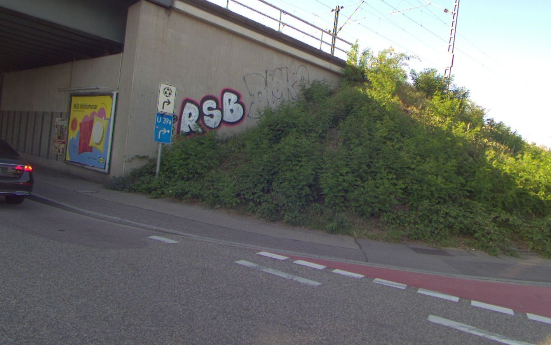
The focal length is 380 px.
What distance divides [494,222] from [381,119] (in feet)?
16.6

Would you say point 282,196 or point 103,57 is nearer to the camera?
point 282,196

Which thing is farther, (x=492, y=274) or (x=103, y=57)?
(x=103, y=57)

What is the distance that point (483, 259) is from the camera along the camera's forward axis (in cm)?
839

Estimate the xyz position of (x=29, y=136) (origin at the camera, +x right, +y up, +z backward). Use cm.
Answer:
(-1209, 169, -1980)

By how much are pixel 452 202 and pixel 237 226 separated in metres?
6.24

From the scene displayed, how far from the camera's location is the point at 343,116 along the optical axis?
571 inches

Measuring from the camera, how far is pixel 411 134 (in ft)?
40.8

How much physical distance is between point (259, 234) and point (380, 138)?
5.34 meters

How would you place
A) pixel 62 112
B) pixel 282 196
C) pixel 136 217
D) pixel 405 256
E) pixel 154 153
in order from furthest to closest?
pixel 62 112 > pixel 154 153 > pixel 282 196 > pixel 136 217 > pixel 405 256

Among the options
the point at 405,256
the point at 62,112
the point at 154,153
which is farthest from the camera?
the point at 62,112

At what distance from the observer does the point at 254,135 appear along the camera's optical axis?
12950mm

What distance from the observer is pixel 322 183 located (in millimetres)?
10028

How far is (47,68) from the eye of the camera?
60.7ft

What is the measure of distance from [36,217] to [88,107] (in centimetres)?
798

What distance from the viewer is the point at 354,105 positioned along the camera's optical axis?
14607 mm

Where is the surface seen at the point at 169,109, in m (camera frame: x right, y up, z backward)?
(-3.40, 1.95, -12.69)

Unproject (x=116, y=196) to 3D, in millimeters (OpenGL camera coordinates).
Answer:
(-4543, -654, -11369)

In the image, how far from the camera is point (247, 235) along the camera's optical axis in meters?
8.30

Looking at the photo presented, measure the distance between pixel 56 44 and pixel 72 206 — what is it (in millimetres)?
9144

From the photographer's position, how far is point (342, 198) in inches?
404

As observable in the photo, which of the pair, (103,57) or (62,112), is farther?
(62,112)

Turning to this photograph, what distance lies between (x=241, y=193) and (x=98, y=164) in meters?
6.33
